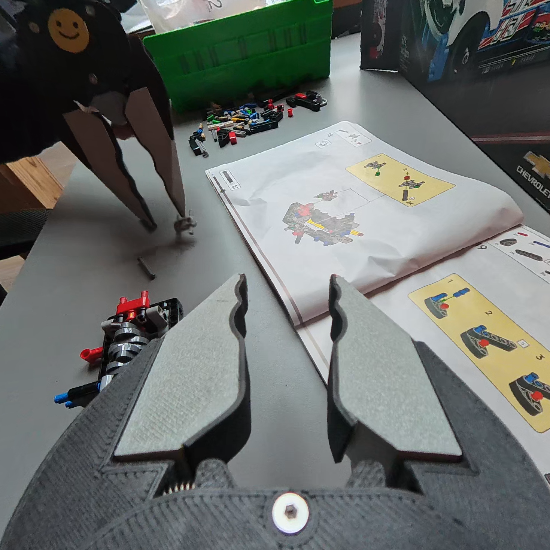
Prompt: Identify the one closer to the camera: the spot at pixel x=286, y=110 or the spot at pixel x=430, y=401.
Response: the spot at pixel x=430, y=401

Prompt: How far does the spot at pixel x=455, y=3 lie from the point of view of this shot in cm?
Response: 33.4cm

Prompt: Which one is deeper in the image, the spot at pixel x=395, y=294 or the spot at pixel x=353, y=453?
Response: the spot at pixel x=395, y=294

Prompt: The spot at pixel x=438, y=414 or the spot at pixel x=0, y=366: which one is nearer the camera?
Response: the spot at pixel x=438, y=414

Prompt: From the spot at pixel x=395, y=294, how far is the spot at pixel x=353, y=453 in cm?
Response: 15.3cm

